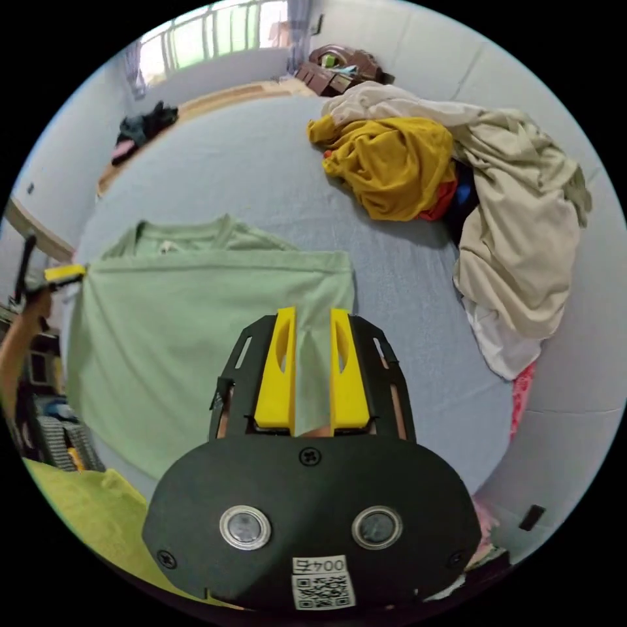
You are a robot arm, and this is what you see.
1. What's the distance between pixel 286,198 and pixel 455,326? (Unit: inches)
15.3
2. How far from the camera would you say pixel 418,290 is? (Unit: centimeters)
27.5
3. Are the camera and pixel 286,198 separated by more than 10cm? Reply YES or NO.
YES
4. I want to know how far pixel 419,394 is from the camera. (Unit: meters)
0.239
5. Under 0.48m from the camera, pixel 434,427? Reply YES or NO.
YES
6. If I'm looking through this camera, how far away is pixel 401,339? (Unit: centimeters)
25.7
